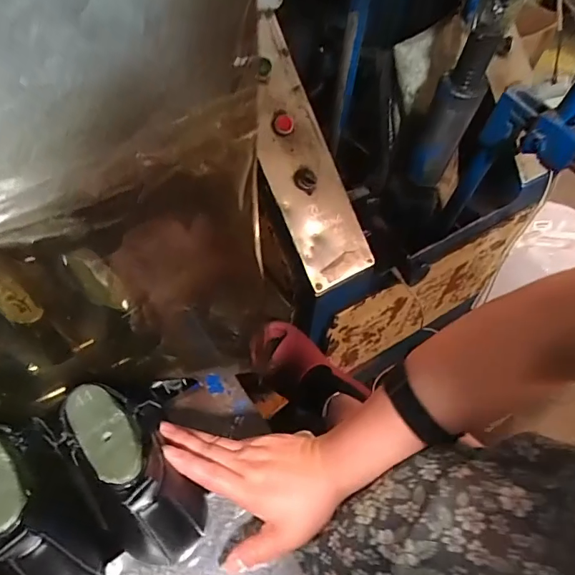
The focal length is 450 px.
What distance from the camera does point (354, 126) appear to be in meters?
0.985

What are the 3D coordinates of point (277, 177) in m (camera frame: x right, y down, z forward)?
(-0.015, -0.173, 0.716)

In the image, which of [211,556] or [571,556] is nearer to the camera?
[571,556]

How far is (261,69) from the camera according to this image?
68.4 centimetres

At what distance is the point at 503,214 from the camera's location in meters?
0.984

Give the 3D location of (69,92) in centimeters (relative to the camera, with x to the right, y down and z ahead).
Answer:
(-10.9, -9.7, 22.6)

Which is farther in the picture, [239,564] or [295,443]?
[295,443]

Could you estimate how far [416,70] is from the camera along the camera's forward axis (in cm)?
84.1

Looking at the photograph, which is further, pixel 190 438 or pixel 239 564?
pixel 190 438

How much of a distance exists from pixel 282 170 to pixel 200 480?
19.42 inches

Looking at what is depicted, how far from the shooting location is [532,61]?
57.41 inches

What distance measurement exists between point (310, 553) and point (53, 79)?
387 millimetres

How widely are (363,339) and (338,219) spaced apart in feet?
1.045

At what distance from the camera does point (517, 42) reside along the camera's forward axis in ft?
4.092

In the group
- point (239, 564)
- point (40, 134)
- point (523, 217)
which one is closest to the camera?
point (40, 134)

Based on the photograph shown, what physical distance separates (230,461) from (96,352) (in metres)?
0.325

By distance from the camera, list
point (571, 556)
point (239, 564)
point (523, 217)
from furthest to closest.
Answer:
point (523, 217)
point (239, 564)
point (571, 556)

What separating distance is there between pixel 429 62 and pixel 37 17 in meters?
0.786

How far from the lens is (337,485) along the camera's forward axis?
383 mm

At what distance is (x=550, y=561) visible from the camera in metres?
0.291

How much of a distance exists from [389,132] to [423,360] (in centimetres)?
71.7

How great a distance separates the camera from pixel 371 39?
0.996 m

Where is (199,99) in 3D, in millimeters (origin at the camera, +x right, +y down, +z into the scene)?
(-52, -111, 269)
